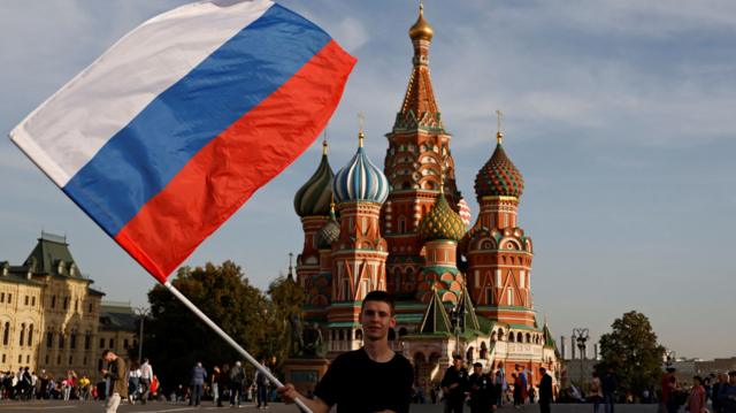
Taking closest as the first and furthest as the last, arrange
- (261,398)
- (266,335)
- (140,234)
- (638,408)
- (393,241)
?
1. (140,234)
2. (261,398)
3. (638,408)
4. (266,335)
5. (393,241)

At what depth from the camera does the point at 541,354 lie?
64.1m

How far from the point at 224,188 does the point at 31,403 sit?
23.0 meters

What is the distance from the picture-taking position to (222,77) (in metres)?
7.25

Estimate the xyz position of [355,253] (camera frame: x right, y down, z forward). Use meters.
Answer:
(-0.77, 3.00, 61.59)

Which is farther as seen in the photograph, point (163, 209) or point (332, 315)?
point (332, 315)

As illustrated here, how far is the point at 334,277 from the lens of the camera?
206 feet

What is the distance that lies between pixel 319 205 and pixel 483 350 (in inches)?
884

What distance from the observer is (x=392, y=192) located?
68812 mm

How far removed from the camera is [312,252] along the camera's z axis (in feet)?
241

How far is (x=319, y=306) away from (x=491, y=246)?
12898 mm

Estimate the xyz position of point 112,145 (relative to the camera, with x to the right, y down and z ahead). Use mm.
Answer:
(-1799, -429, 6801)

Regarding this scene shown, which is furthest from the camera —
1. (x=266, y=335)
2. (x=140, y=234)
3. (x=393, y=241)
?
(x=393, y=241)

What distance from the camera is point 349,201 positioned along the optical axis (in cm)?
6300

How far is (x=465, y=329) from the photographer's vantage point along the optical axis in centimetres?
5650

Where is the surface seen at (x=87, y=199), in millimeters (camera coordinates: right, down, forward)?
(-1903, -47, 6574)

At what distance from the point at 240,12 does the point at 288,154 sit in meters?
1.17

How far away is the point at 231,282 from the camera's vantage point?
54.2 metres

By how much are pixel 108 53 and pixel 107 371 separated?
10.2 metres

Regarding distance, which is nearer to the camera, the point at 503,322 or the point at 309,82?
the point at 309,82

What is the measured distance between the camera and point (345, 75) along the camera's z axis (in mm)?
7637

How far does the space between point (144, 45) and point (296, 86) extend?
118cm

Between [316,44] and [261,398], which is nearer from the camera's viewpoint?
[316,44]
